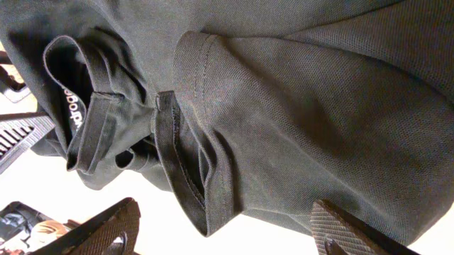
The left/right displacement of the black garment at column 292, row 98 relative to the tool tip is 3cm to the right.
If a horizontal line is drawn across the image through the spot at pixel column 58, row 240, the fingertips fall above it.
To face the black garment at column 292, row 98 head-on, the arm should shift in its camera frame up.
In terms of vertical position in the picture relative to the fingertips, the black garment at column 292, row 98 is further up.
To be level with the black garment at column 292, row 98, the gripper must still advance 3cm.
